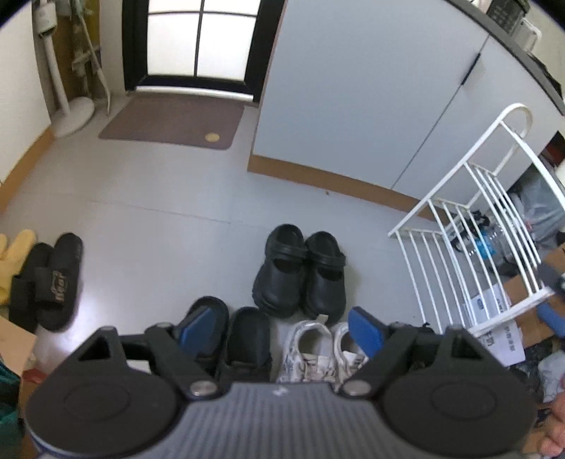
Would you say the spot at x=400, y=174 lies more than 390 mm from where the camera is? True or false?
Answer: True
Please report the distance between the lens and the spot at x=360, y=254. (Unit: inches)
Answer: 31.2 in
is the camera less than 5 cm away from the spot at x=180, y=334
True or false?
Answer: False
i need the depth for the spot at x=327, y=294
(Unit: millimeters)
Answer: 598 mm
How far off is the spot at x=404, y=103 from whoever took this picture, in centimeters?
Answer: 56.8 cm
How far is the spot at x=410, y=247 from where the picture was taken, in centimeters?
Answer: 86.0 cm
